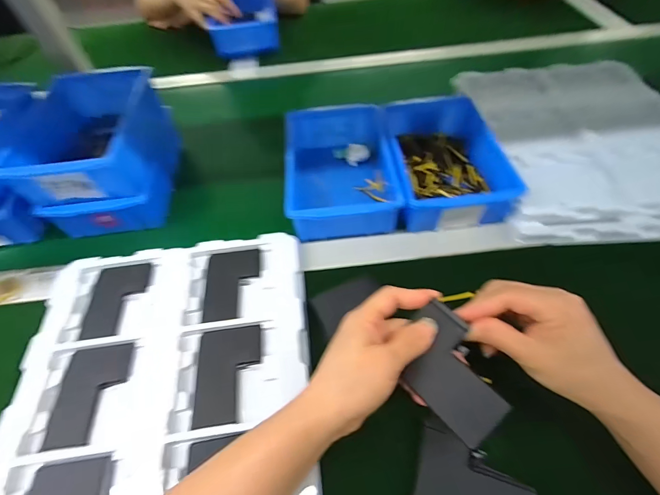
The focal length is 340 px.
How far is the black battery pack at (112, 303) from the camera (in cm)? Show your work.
Opposite edges: (150, 263), (79, 339)
Actual size ≈ 12.0 cm
Size in the image = sqrt((150 - 79)^2 + (339 - 263)^2) = 104 px
Depth = focal length * actual size / size in the image = 340 * 12.0 / 104 = 39.2 cm
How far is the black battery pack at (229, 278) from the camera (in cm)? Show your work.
Opposite edges: (231, 251), (231, 319)
Actual size ≈ 7.8 cm
Size in the image = 319 - 251 = 68 px
Depth = focal length * actual size / size in the image = 340 * 7.8 / 68 = 39.0 cm
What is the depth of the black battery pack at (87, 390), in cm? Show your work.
Opposite edges: (132, 343), (42, 450)
Actual size ≈ 13.7 cm
Size in the image = sqrt((132 - 42)^2 + (450 - 343)^2) = 140 px
Depth = focal length * actual size / size in the image = 340 * 13.7 / 140 = 33.3 cm
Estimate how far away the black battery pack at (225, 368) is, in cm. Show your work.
Opposite edges: (232, 328), (223, 424)
Actual size ≈ 9.5 cm
Size in the image = sqrt((232 - 223)^2 + (424 - 328)^2) = 96 px
Depth = focal length * actual size / size in the image = 340 * 9.5 / 96 = 33.6 cm
